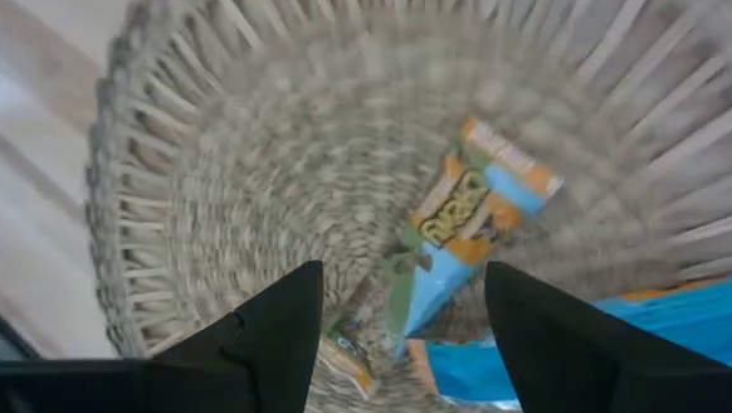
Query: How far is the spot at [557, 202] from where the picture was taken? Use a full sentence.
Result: The estimated depth of the spot at [557, 202] from the camera is 16.3 cm.
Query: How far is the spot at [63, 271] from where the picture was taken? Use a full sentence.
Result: The estimated depth of the spot at [63, 271] from the camera is 29.0 cm.
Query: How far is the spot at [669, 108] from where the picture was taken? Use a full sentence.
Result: The estimated depth of the spot at [669, 108] from the camera is 14.4 cm.
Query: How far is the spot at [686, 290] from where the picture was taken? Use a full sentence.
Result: The estimated depth of the spot at [686, 290] from the camera is 14.3 cm.
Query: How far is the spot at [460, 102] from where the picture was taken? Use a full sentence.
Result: The estimated depth of the spot at [460, 102] from the camera is 16.9 cm.
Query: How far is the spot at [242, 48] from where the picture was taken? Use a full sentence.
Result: The estimated depth of the spot at [242, 48] from the camera is 19.8 cm.
